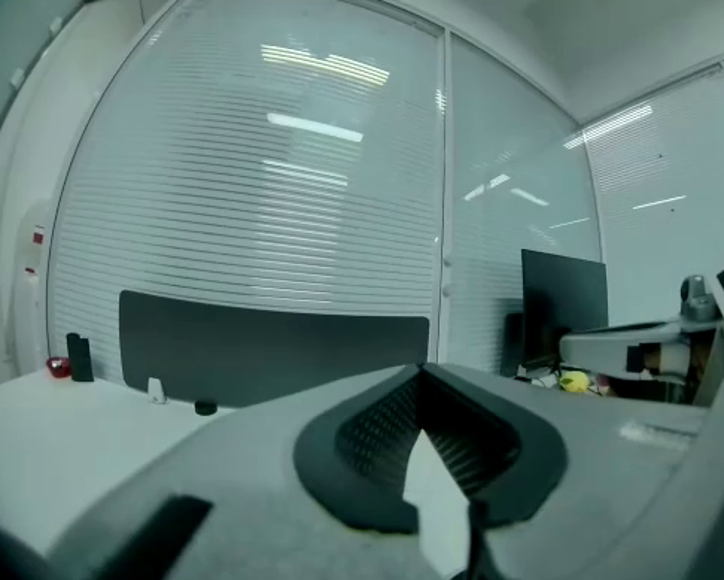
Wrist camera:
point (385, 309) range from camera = 599 mm
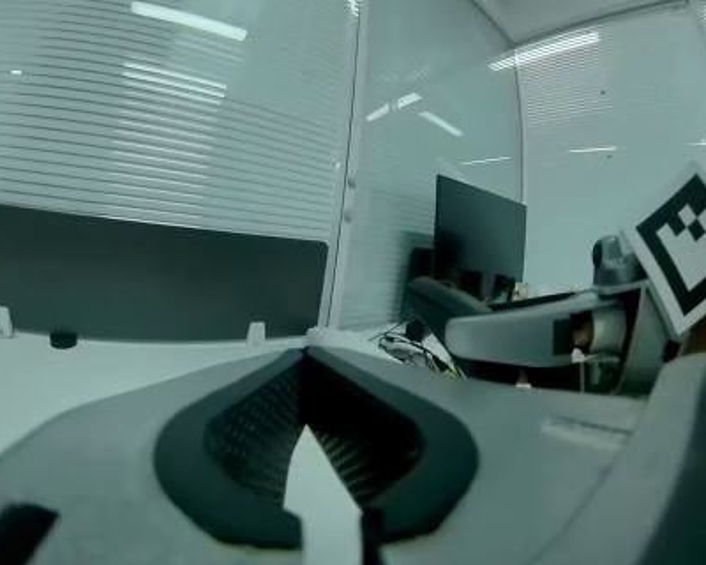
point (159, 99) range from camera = 342 mm
